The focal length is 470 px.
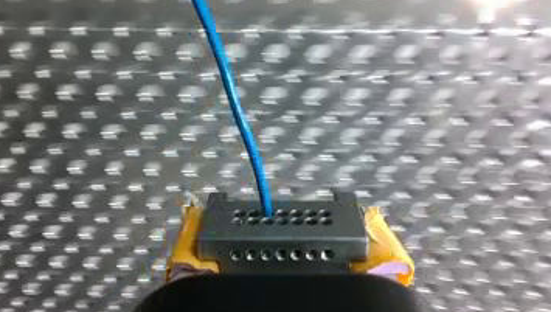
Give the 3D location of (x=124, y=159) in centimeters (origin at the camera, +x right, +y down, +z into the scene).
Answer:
(-7.7, 0.2, 23.9)

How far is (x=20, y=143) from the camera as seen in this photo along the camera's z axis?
0.784 ft

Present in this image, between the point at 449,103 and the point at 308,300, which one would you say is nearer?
the point at 308,300

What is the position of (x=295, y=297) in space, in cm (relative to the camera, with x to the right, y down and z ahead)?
(0.3, 2.4, 7.8)

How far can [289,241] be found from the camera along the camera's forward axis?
11.3 centimetres

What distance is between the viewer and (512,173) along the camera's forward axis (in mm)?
230

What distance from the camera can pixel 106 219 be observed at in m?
0.254

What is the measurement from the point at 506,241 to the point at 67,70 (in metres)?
0.236

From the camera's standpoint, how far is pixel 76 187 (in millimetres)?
247

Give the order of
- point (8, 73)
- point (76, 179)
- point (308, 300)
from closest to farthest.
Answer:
1. point (308, 300)
2. point (8, 73)
3. point (76, 179)

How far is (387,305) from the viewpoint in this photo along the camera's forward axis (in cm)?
7.7

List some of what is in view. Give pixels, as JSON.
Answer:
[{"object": "blue cable", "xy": [233, 104]}]

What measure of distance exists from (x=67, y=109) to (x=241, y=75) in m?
0.088

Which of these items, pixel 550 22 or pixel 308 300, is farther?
pixel 550 22

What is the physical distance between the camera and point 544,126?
0.219 meters

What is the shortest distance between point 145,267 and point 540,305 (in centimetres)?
22.2

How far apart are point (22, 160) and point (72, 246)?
5.5cm

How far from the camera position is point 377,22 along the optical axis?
20.5cm
